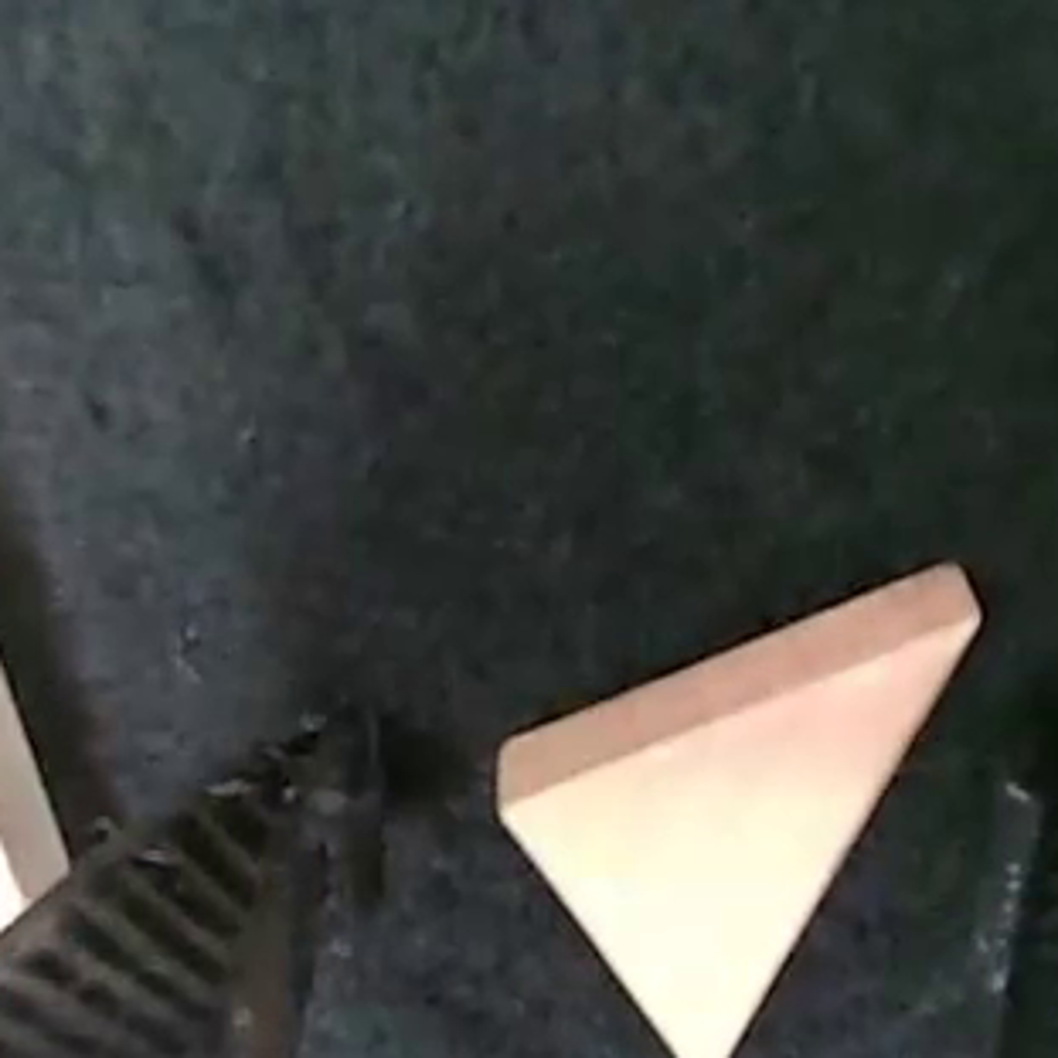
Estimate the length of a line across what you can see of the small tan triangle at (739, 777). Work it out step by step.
Actual size: about 2.1 cm
Endpoints: (608, 701), (852, 843)
Size in the image = sqrt((852 - 608)^2 + (843 - 701)^2) = 282 px
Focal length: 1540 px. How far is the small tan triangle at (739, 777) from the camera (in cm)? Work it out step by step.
Depth = focal length * actual size / size in the image = 1540 * 2.1 / 282 = 11.5 cm
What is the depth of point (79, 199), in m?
0.093
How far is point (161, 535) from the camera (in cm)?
10.5
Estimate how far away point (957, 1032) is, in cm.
12.7
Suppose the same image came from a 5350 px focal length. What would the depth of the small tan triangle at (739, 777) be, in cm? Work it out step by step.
Depth = focal length * actual size / size in the image = 5350 * 2.1 / 282 = 39.8 cm
